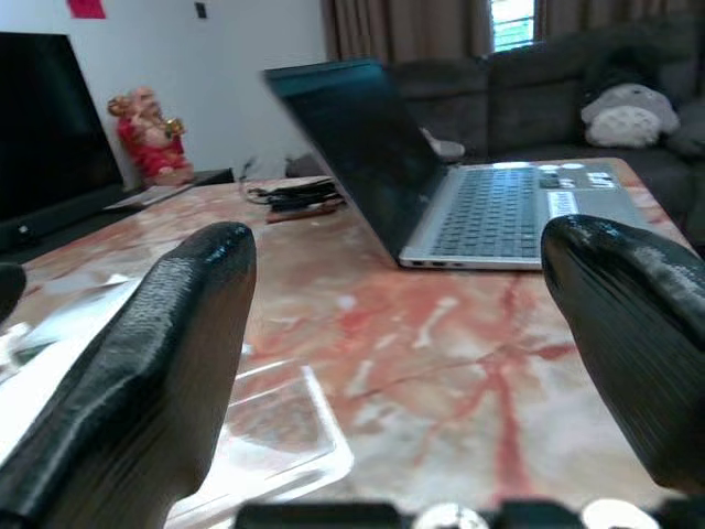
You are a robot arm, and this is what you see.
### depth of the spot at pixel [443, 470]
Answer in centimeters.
I'd estimate 23.6cm.

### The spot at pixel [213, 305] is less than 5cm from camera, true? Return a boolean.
false

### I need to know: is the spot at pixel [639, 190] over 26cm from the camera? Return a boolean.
true

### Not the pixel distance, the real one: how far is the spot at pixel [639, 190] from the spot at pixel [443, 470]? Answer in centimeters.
They're about 48.4cm apart.

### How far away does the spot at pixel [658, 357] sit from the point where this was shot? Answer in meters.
Around 0.065m.

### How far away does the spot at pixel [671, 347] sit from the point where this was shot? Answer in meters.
0.062m from the camera.

